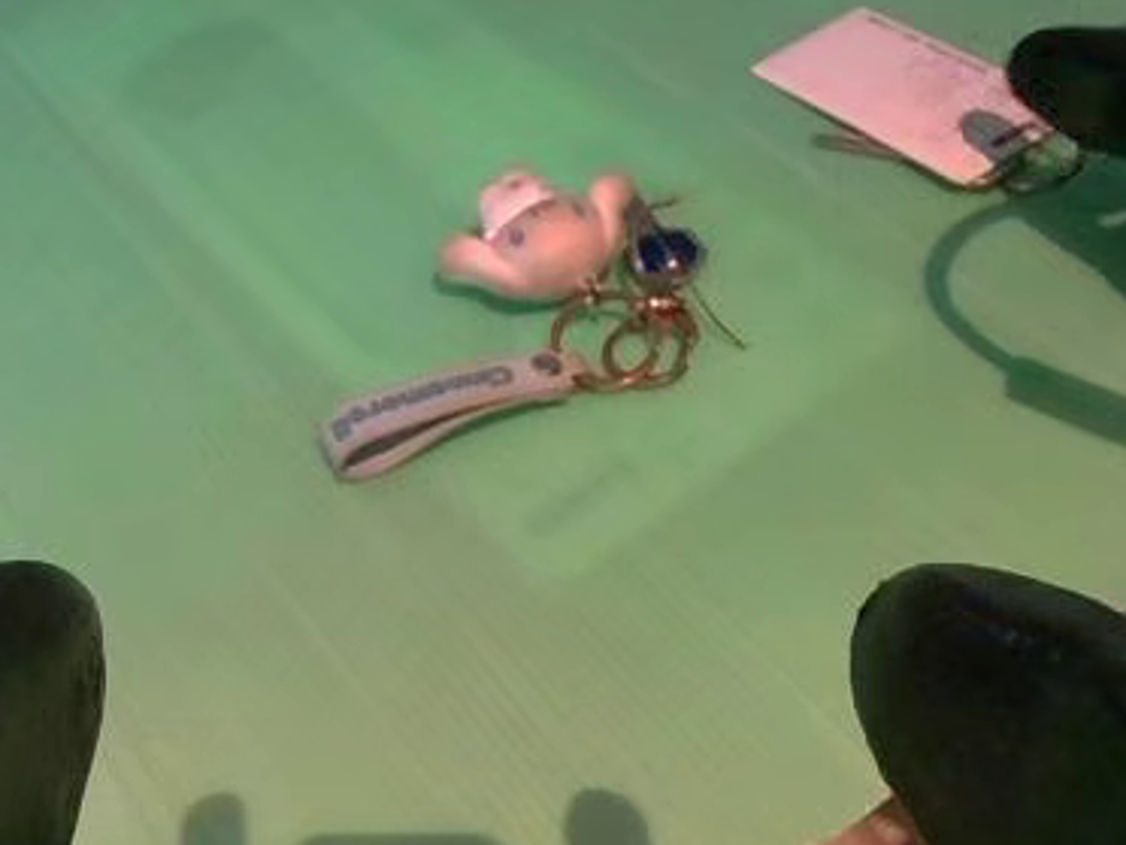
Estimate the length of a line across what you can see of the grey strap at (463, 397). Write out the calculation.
Physical size ~ 6.8 cm
Endpoints: (325, 453), (569, 355)
Size in pixels = sqrt((569 - 325)**2 + (453 - 355)**2) = 263 px
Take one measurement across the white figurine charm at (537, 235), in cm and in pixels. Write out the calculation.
Physical size ~ 3.3 cm
Endpoints: (533, 301), (541, 181)
Size in pixels = sqrt((541 - 533)**2 + (301 - 181)**2) = 120 px
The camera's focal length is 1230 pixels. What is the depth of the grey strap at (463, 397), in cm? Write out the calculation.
Distance = focal length * physical size / size in pixels = 1230 * 6.8 / 263 = 31.8 cm
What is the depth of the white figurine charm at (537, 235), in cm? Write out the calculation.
Distance = focal length * physical size / size in pixels = 1230 * 3.3 / 120 = 33.8 cm
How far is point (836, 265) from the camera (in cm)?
33.3
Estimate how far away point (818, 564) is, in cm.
28.1
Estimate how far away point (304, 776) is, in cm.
26.1
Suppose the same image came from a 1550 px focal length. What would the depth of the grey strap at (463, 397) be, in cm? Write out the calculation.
Distance = focal length * physical size / size in pixels = 1550 * 6.8 / 263 = 40.1 cm
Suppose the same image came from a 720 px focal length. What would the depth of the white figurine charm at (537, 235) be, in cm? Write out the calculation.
Distance = focal length * physical size / size in pixels = 720 * 3.3 / 120 = 19.8 cm
